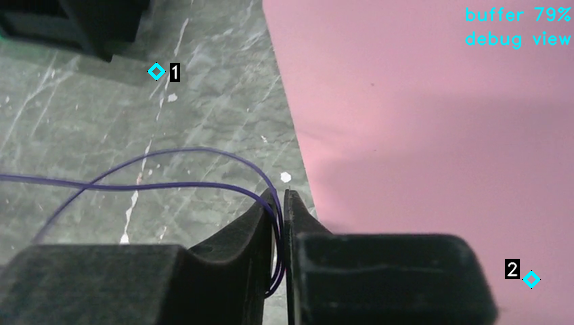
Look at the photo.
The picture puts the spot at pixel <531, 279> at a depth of 14.4 cm.
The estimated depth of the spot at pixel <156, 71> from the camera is 23.4 cm.
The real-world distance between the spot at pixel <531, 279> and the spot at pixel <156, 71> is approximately 27.8 cm.
